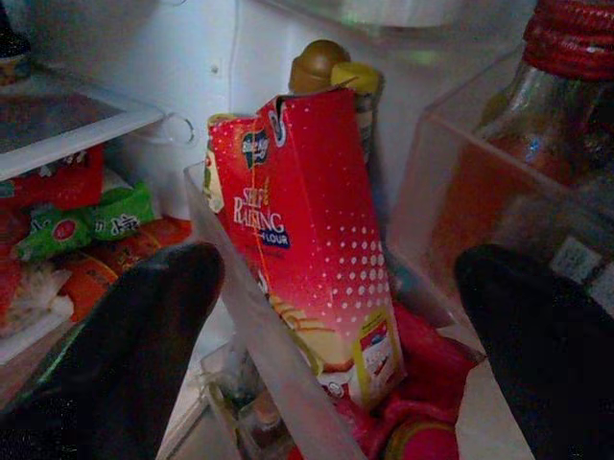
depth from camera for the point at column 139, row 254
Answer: around 0.538 m
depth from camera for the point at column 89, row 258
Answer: around 0.494 m
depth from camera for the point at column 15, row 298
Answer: around 0.426 m
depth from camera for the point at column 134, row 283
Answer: around 0.071 m
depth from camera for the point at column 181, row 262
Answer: around 0.082 m
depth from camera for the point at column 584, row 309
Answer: around 0.066 m
